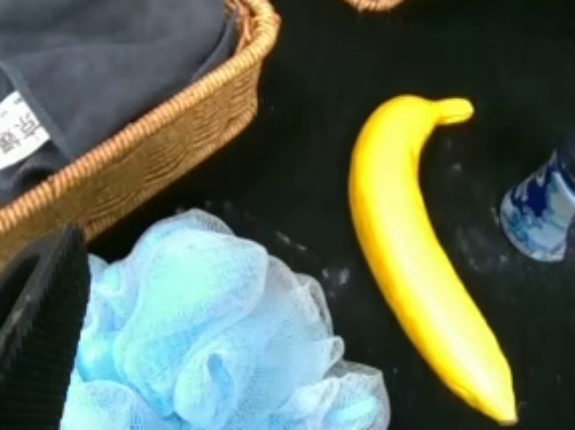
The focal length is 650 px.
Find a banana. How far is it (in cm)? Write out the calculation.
Position in the image: (419, 282)
Opposite edges: (402, 96), (445, 385)
Size in the image = √((445 − 402)² + (385 − 96)²) = 292 px
True size ≈ 15.6 cm
Distance from the camera = focal length × true size / size in the image = 650 × 15.6 / 292 = 34.7 cm
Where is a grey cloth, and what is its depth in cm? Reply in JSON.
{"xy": [93, 29], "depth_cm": 31.4}
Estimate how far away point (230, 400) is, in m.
0.208
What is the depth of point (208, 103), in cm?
30.4
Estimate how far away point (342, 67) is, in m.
0.392
